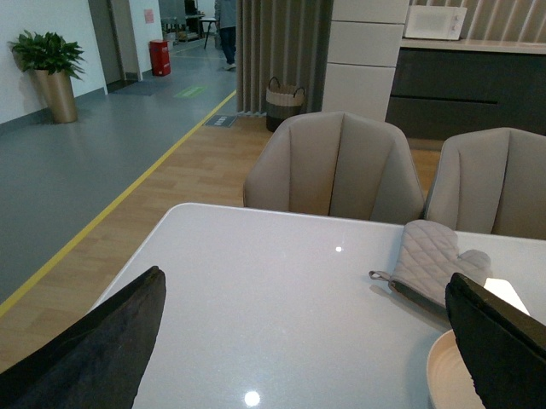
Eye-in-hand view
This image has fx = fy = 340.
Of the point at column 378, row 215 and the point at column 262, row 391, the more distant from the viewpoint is the point at column 378, row 215.
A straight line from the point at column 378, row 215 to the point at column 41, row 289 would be 1.56 meters long.
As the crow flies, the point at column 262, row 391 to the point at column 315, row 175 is 0.64 meters.
